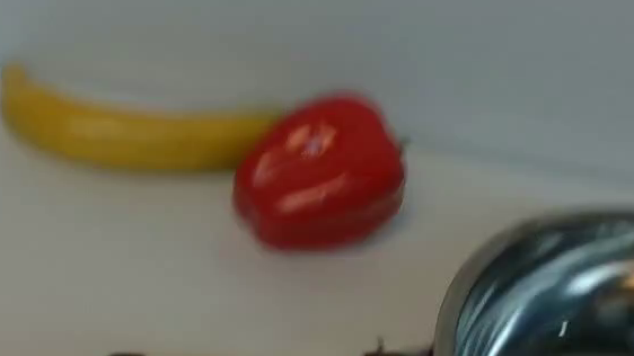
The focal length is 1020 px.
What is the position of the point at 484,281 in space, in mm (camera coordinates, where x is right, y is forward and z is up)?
(75, 464, -46)

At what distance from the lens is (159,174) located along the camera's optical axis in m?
0.56

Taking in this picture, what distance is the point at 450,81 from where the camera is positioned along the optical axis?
593 mm

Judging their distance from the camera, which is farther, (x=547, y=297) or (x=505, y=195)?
(x=505, y=195)

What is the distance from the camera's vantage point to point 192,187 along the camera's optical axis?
56.3 cm

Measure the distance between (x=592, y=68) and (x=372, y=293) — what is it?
183 millimetres

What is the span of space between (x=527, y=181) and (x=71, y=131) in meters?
0.29

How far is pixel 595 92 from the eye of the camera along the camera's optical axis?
600 millimetres

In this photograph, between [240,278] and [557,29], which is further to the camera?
[557,29]

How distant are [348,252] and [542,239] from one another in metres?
0.11

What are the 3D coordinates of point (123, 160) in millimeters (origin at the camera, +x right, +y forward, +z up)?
(-102, 531, 9)

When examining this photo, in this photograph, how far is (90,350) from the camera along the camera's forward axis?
1.499 feet

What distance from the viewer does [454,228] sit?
59.7 cm

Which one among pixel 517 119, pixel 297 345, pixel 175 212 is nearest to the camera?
pixel 297 345

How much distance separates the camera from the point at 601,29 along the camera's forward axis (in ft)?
1.87

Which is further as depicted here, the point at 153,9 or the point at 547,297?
the point at 153,9

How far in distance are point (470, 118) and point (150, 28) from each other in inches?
7.73

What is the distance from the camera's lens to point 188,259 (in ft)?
1.70

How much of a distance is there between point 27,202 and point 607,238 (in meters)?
0.29

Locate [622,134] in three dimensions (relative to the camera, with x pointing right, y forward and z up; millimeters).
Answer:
(181, 622, 26)

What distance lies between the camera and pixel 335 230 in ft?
1.67

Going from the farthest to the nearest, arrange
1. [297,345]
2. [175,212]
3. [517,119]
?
[517,119]
[175,212]
[297,345]
